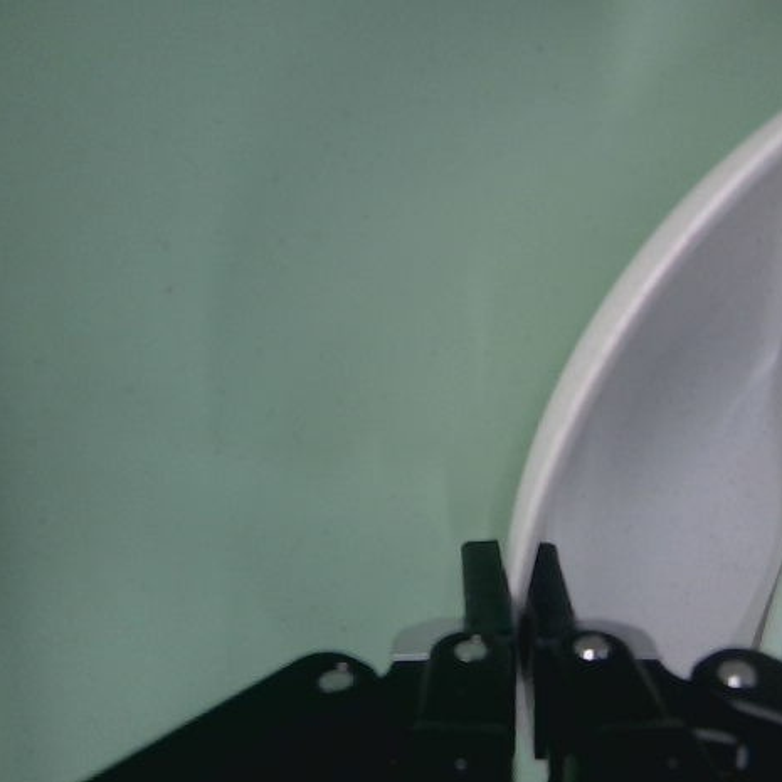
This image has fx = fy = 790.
the round off-white plate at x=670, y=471 relative to gripper = right 36 mm, up 20 mm and forward 19 mm
